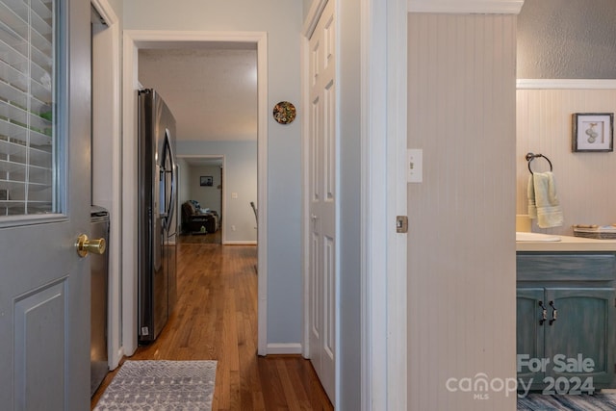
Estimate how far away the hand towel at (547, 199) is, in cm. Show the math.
Endpoints: (538, 172), (546, 228)
Physical span ≈ 33.2 cm
Span in the image = √((546 - 538)² + (228 - 172)²) = 57 px
Focal length ≈ 370 px
Distance from the camera = focal length × physical span / span in the image = 370 × 33.2 / 57 = 215.5 cm
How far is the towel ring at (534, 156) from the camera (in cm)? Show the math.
Endpoints: (526, 162), (551, 162)
Physical span ≈ 15.1 cm
Span in the image = 551 - 526 = 25 px
Distance from the camera = focal length × physical span / span in the image = 370 × 15.1 / 25 = 223.5 cm
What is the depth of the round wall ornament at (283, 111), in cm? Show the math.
Endpoints: (284, 101), (284, 125)
Physical span ≈ 15.8 cm
Span in the image = 125 - 101 = 24 px
Distance from the camera = focal length × physical span / span in the image = 370 × 15.8 / 24 = 243.6 cm
